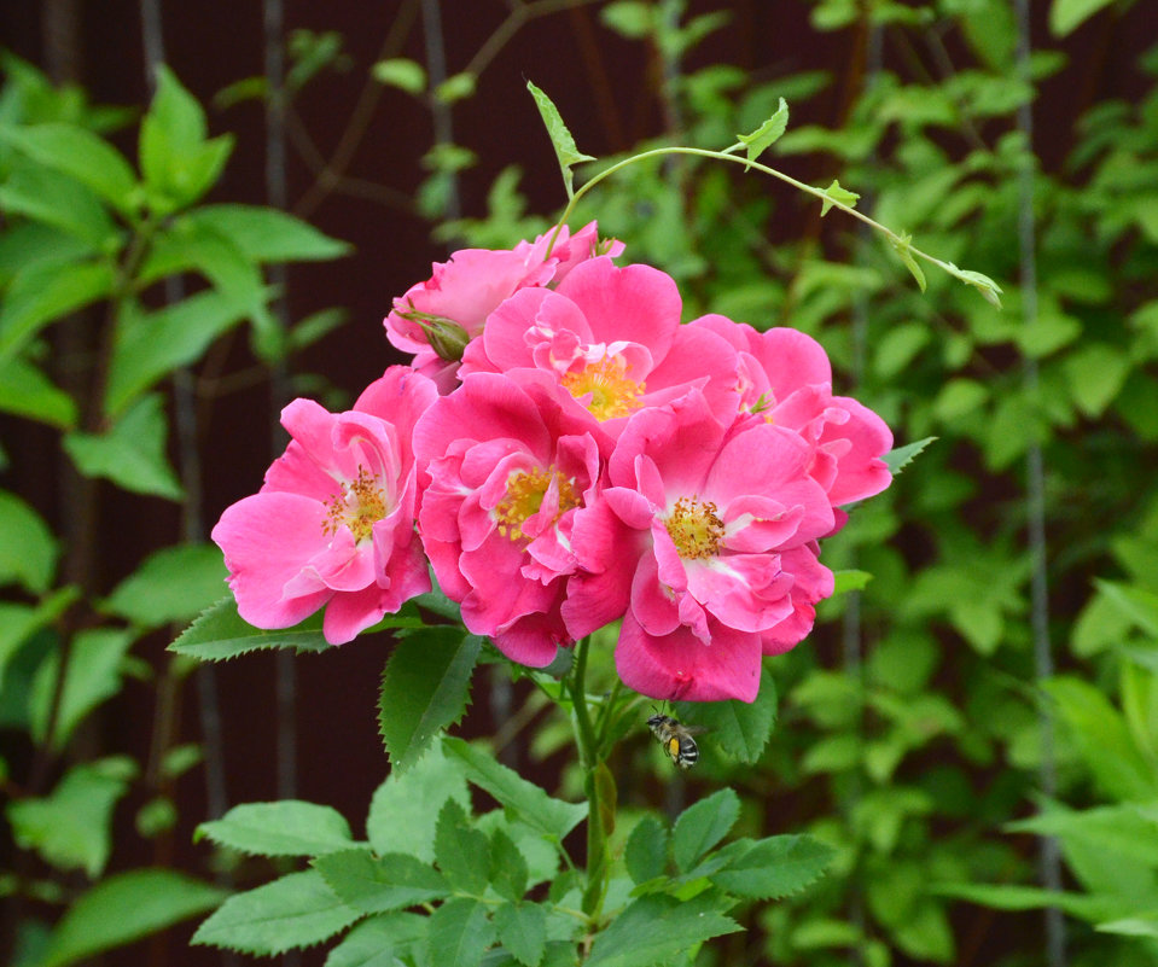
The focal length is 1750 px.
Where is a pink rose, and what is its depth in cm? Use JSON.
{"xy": [699, 549], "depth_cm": 36.5}
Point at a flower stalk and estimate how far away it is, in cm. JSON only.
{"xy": [592, 788], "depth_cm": 40.0}
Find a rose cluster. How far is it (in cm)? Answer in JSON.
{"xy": [570, 475], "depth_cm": 36.1}
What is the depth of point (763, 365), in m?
0.394
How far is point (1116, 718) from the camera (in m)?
0.596
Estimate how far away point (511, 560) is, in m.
0.358
